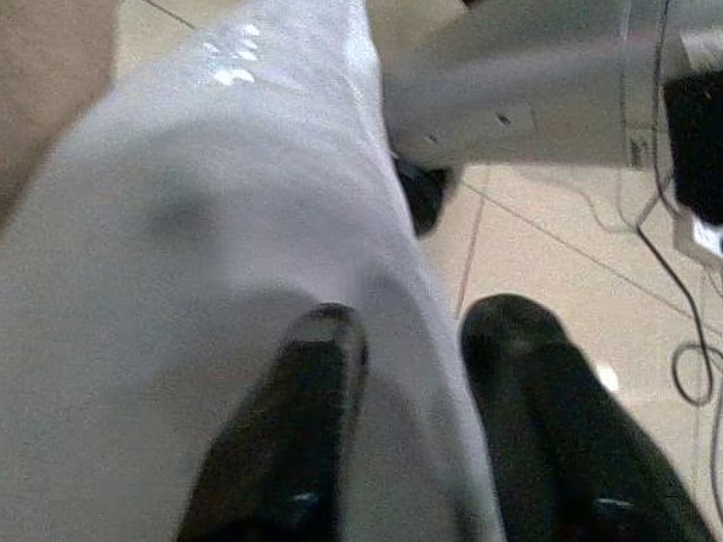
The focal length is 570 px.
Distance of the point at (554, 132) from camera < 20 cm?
no
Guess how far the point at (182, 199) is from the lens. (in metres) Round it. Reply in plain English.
In camera coordinates, the point at (182, 199) has a depth of 0.14 m.
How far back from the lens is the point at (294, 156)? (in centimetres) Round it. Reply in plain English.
The point at (294, 156) lies at roughly 17 cm from the camera.
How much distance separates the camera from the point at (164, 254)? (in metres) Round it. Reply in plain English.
The distance from the camera to the point at (164, 254) is 0.13 m.
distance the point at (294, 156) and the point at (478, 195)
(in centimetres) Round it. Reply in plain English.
A string stretched from the point at (294, 156) to the point at (478, 195) would measure 71 cm.
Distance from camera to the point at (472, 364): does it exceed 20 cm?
no
